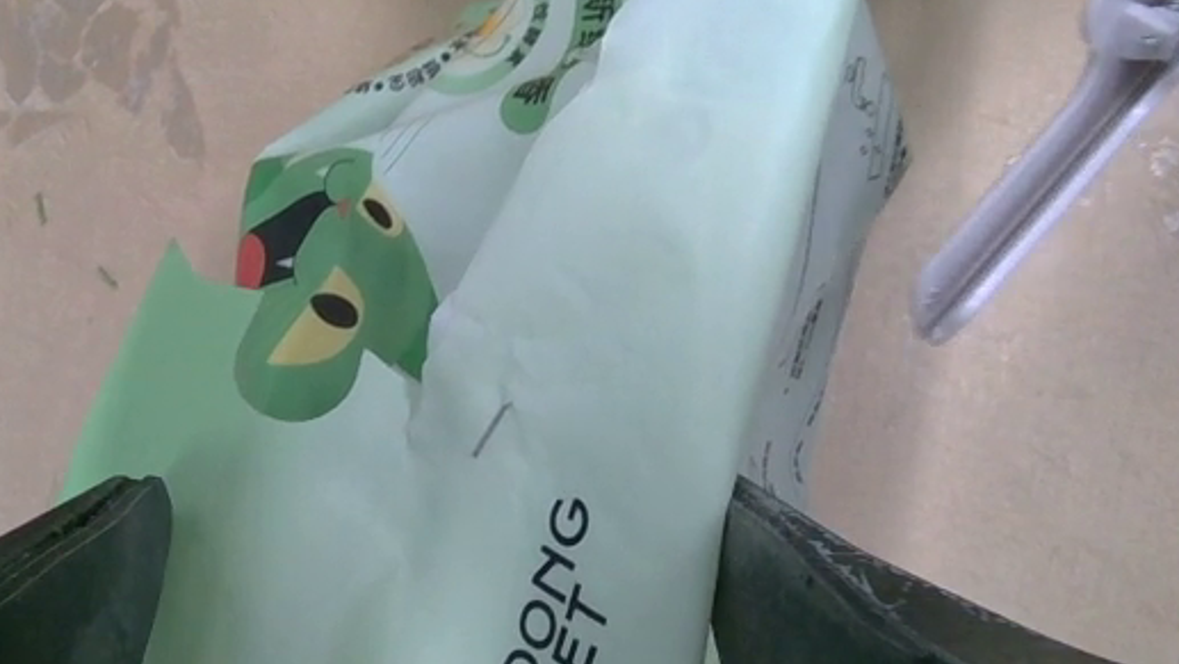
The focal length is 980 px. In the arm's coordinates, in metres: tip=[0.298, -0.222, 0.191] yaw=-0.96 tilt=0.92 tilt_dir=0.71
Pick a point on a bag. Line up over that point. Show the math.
Bag: pixel (441, 427)
Going straight down, the gripper lands at: (428, 501)
Offset right in the picture ~ 0.005 m
Offset up in the picture ~ 0.011 m
Picture right, in the arm's axes = (cos(yaw), sin(yaw)) = (cos(-0.96), sin(-0.96)) = (0.574, -0.819)
Picture up, in the arm's axes = (-sin(yaw), cos(yaw)) = (0.819, 0.574)
Move = offset right * picture right + offset up * picture up = 0.005 * (0.574, -0.819) + 0.011 * (0.819, 0.574) = (0.012, 0.002) m
Goal = tip + move = (0.298, -0.222) + (0.012, 0.002) = (0.310, -0.220) m
Distance to move = sqrt(0.012**2 + 0.002**2) = 0.012 m
Already lined up (within 0.02 m)? 0.012 < 0.02, so yes
